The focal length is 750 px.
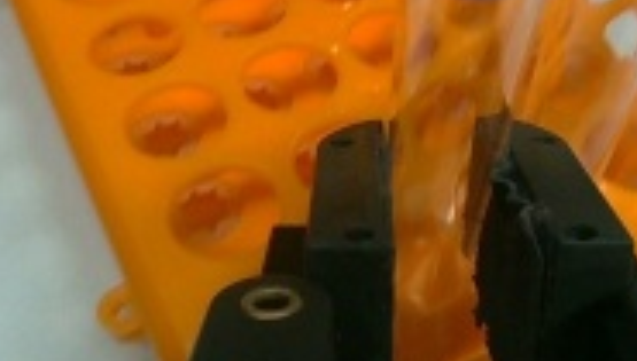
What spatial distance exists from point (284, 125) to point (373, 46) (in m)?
0.027

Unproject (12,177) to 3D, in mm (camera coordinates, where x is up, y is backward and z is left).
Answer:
(1, -192, 76)

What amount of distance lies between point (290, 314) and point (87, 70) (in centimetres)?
9.0

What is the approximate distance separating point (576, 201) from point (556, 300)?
0.47 inches

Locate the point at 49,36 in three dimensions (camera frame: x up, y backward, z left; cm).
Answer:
(2.9, -15.1, 5.3)

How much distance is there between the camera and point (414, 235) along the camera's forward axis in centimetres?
8.6

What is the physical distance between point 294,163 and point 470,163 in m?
0.057

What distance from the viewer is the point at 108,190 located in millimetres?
128

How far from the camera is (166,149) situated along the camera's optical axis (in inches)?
5.29

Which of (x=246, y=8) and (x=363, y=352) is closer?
(x=363, y=352)

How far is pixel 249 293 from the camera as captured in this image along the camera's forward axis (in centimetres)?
7.5

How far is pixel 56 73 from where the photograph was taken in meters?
0.146

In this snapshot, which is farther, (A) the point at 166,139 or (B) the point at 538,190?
(A) the point at 166,139

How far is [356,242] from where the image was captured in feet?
0.255

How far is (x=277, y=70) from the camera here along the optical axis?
14.7 cm

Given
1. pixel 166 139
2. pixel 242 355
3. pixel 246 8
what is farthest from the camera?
pixel 246 8

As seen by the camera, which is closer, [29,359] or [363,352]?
[363,352]

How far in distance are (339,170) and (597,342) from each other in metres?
0.036

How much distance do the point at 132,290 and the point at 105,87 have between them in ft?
0.138

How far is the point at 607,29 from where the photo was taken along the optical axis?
7.5cm

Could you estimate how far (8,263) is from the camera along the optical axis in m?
0.178

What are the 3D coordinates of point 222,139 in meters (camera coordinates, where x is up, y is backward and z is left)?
(0.007, -0.134, 0.017)

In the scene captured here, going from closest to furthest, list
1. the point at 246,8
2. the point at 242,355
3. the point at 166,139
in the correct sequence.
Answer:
the point at 242,355 → the point at 166,139 → the point at 246,8
